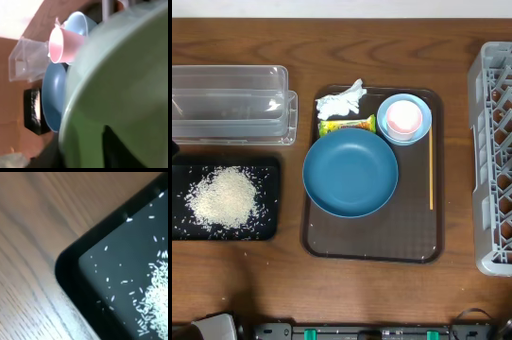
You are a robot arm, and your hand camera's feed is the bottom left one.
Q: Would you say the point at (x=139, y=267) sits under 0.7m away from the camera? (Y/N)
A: Y
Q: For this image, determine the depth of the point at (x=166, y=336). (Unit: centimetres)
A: 34.1
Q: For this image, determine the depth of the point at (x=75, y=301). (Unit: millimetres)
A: 352
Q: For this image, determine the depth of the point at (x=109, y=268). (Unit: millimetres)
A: 354
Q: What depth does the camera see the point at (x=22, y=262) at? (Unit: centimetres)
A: 37.9
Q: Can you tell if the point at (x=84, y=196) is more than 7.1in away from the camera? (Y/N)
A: Y
